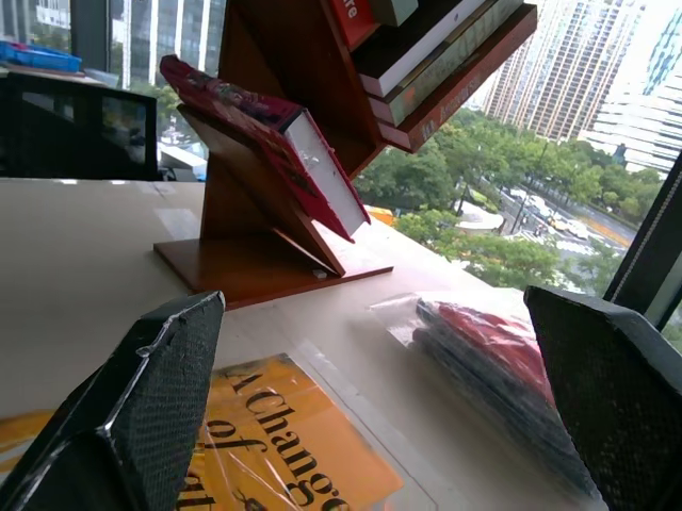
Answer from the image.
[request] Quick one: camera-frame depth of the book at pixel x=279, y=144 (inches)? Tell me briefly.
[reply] 13.1 in or so.
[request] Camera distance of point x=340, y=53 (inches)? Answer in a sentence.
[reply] I'd say 14.7 in.
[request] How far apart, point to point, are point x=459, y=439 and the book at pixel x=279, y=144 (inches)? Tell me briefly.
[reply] 10.5 in or so.
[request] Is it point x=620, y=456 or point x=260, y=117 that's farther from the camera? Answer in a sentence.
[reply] It's point x=260, y=117.
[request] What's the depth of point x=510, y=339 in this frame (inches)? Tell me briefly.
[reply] Close to 13.5 in.
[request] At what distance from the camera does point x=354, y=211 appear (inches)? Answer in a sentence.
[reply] That's 15.9 in.
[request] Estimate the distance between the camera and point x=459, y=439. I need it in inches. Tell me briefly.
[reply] 12.6 in, roughly.
